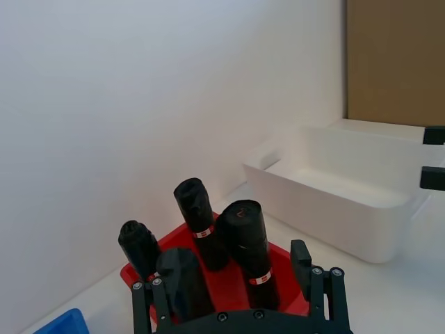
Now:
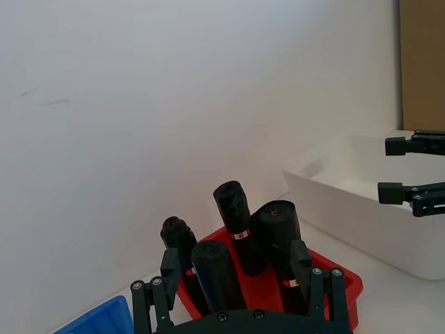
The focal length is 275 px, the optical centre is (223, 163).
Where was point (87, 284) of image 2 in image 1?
[32, 298]
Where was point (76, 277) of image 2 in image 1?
[16, 292]
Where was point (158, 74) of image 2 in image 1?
[106, 60]
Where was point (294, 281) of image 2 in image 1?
[260, 279]
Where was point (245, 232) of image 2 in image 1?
[208, 230]
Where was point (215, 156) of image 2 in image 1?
[172, 149]
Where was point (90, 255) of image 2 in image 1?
[33, 266]
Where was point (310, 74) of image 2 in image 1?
[266, 63]
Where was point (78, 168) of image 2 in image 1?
[13, 169]
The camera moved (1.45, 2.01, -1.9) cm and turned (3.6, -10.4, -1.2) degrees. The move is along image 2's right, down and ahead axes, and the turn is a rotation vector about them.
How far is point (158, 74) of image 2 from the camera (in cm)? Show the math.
Same point in image 1: (106, 60)
Lens distortion: small
Corrected for the turn = (106, 60) rotated by (-3.6, 10.4, 1.2) degrees = (165, 83)
Parallax in y = 83 - 74 = 9 px, too small to triangulate
Estimated depth: about 47.9 cm
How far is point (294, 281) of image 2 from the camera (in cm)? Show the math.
Same point in image 1: (260, 279)
Lens distortion: small
Corrected for the turn = (260, 279) rotated by (-3.6, 10.4, 1.2) degrees = (312, 307)
Parallax in y = 307 - 281 = 26 px
Pixels from centre = 307 - 163 = 144 px
Depth = (focal length * move down - pixels from centre * move ahead) / parallax = (275 * 2.01 - 144 * (-1.9)) / 26 = (552.75 - (-273.6)) / 26 = 826.35 / 26 = 31.8 cm
